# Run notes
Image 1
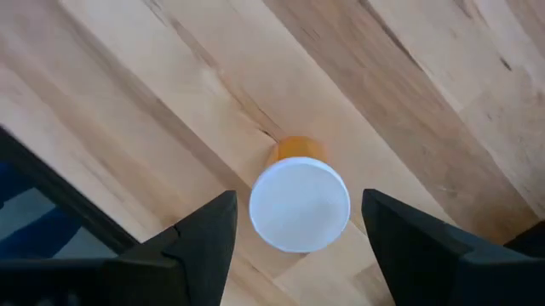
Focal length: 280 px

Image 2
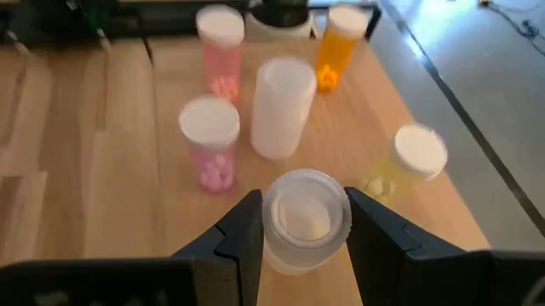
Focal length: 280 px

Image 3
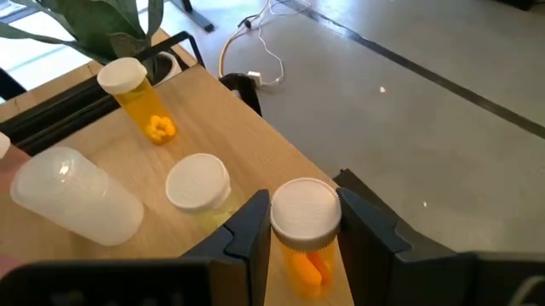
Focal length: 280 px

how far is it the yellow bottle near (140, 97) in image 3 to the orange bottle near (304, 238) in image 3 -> The distance separating the yellow bottle near (140, 97) in image 3 and the orange bottle near (304, 238) in image 3 is roughly 5.7 in.
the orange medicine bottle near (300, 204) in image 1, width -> The orange medicine bottle near (300, 204) in image 1 has a width of 1.8 in.
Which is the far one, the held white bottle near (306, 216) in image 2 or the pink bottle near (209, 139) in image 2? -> Comparing the held white bottle near (306, 216) in image 2 with the pink bottle near (209, 139) in image 2, the object at greater depth is the pink bottle.
